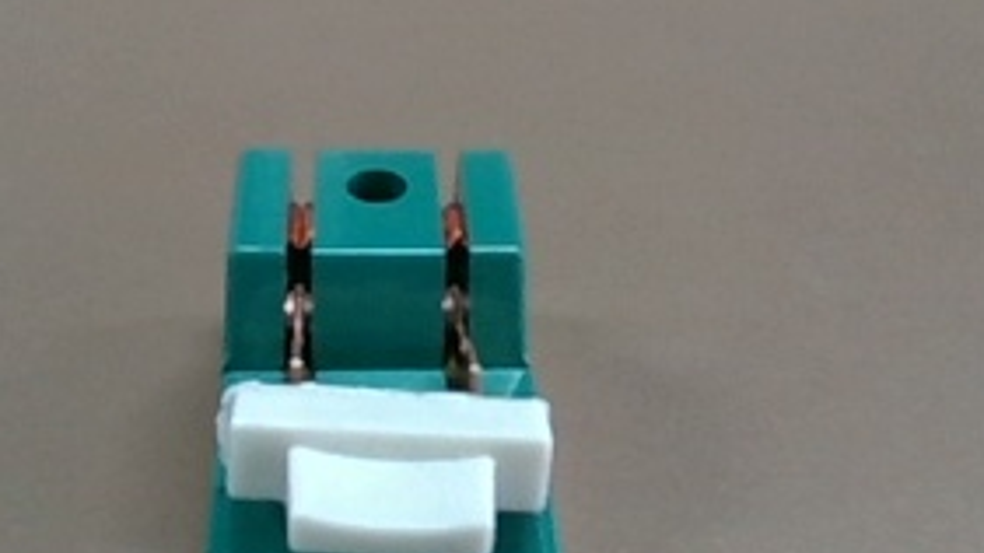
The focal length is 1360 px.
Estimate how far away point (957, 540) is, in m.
0.207
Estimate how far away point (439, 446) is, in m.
0.152
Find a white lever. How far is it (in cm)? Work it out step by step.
Pixel: (386, 470)
Edges: (223, 460), (547, 484)
Span in the image = √((547 - 223)² + (484 - 460)²) = 325 px
Real span ≈ 3.7 cm
Depth = focal length · real span / span in the image = 1360 · 3.7 / 325 = 15.5 cm
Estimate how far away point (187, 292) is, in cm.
24.3
